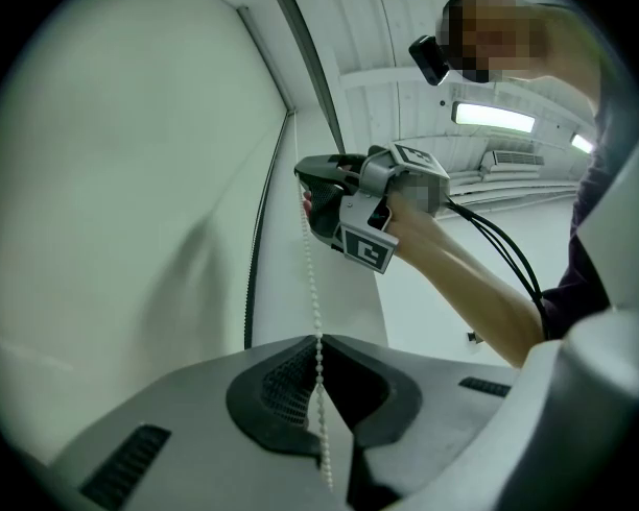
Seen from the camera, the surface at (335, 184) lies at a depth of 17 centimetres.
In this image, the depth of the surface at (420, 223) is roughly 14 centimetres.
Seen from the camera, the surface at (330, 303) lies at a depth of 25 centimetres.
The surface at (329, 224) sits 20 centimetres from the camera.
The camera is separated from the surface at (395, 214) by 15 centimetres.
The distance separating the surface at (311, 348) and the surface at (329, 224) is roughly 15 centimetres.
The distance from the camera to the surface at (283, 237) is 36 centimetres.
